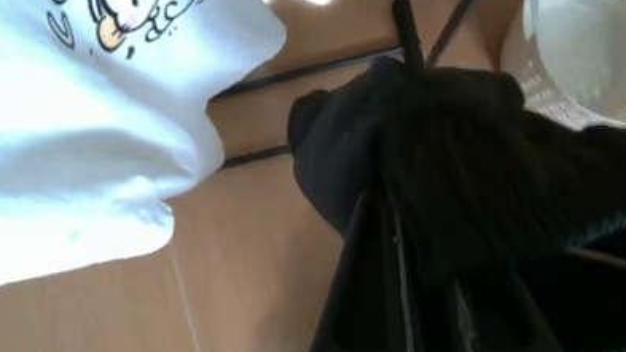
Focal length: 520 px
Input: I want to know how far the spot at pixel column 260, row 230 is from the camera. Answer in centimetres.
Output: Approximately 124.7 cm
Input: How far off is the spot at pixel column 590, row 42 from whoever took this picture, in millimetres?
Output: Approximately 1260 mm
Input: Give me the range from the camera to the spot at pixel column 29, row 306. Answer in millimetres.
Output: Approximately 1243 mm
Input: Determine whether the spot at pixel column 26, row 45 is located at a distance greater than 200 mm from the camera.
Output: Yes
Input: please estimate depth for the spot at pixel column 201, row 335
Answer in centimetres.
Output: Approximately 121.4 cm
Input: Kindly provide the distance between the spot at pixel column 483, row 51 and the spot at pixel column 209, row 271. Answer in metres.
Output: Approximately 0.852 m
